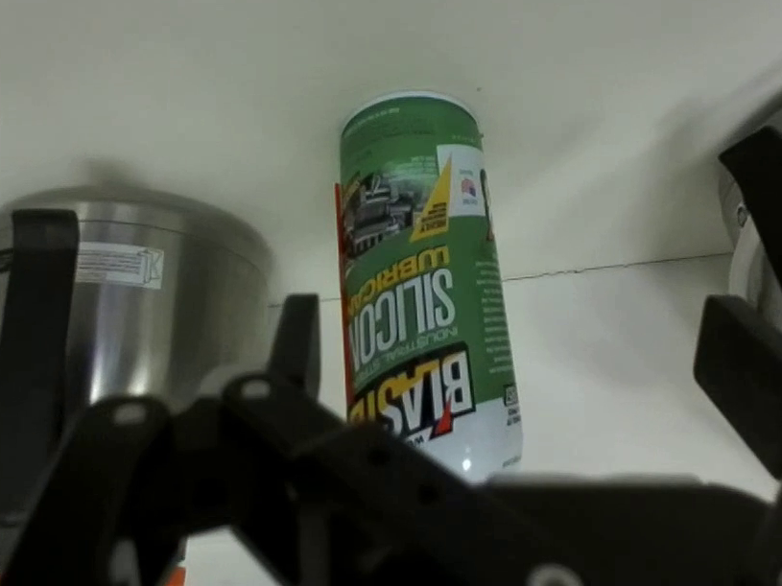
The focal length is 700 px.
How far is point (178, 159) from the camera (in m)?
0.334
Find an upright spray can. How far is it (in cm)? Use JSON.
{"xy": [417, 289], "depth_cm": 25.7}
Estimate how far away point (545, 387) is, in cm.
45.2
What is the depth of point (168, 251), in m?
0.334
